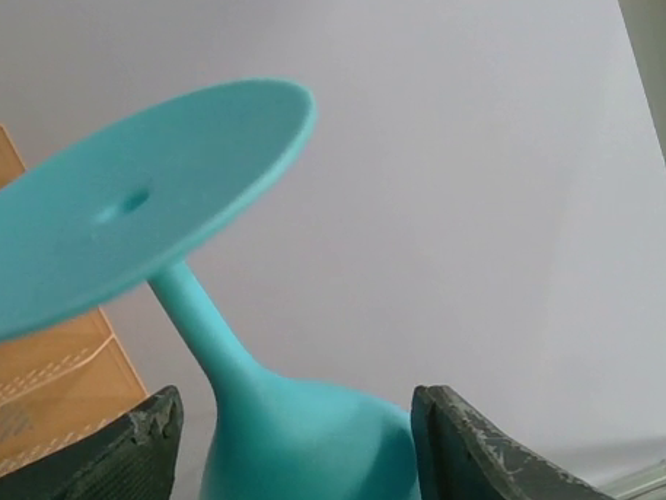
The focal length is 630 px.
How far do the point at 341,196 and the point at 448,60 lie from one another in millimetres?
192

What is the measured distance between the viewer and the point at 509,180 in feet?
2.404

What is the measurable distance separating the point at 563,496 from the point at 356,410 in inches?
2.49

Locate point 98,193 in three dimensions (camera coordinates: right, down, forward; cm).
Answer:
(-4.4, -1.1, 11.9)

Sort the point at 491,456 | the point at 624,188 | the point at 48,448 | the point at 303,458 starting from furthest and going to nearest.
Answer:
the point at 624,188 > the point at 48,448 > the point at 303,458 > the point at 491,456

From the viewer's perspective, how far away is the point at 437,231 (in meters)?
0.741

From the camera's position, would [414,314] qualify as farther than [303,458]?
Yes

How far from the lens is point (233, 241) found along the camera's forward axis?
743 mm

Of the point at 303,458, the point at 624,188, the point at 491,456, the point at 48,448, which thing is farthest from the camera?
the point at 624,188

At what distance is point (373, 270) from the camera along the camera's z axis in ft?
2.457

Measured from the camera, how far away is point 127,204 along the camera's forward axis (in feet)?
0.365

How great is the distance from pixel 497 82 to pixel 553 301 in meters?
0.267

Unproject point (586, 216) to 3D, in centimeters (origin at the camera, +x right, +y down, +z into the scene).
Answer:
(30.1, -3.9, 74.0)

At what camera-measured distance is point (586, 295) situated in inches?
29.74

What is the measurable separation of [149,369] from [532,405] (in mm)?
484

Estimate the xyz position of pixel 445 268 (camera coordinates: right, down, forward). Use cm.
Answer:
(13.5, 2.4, 74.9)

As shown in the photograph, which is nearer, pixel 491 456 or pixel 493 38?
pixel 491 456

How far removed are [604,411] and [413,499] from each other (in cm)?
73.8

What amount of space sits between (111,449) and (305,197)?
64.1 centimetres

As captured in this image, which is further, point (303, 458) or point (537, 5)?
point (537, 5)

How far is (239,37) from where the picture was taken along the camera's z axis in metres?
0.707

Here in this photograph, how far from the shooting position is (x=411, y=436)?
14.4cm

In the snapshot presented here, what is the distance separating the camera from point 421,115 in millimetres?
720
